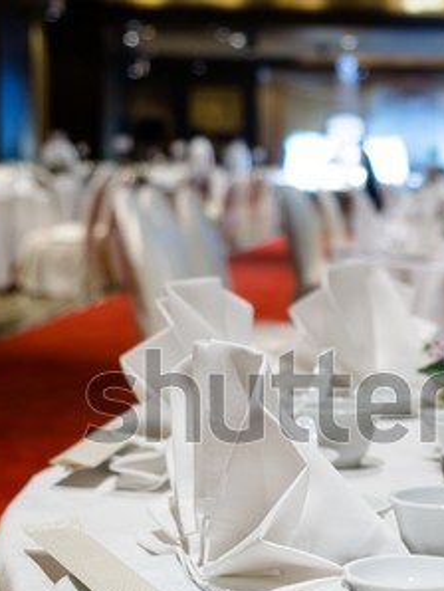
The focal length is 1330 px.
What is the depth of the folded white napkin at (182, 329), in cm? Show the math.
Edge pixels: (121, 369), (246, 301)
True size ≈ 17.1 cm
Apparent size = sqrt((246 - 121)^2 + (369 - 301)^2) = 142 px
Distance from the camera = focal length * true size / apparent size = 1330 * 17.1 / 142 = 160.2 cm
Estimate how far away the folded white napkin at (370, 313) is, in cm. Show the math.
Edge pixels: (315, 289), (412, 381)
True size ≈ 20.3 cm
Apparent size = sqrt((412 - 315)^2 + (381 - 289)^2) = 134 px
Distance from the camera = focal length * true size / apparent size = 1330 * 20.3 / 134 = 201.5 cm
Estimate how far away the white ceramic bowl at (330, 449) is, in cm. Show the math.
Edge pixels: (314, 389), (346, 469)
True size ≈ 10.1 cm
Apparent size = sqrt((346 - 314)^2 + (469 - 389)^2) = 86 px
Distance from the camera = focal length * true size / apparent size = 1330 * 10.1 / 86 = 156.2 cm
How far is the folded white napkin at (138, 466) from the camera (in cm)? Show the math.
Edge pixels: (107, 467), (167, 467)
True size ≈ 6.6 cm
Apparent size = 167 - 107 = 60 px
Distance from the camera = focal length * true size / apparent size = 1330 * 6.6 / 60 = 146.3 cm
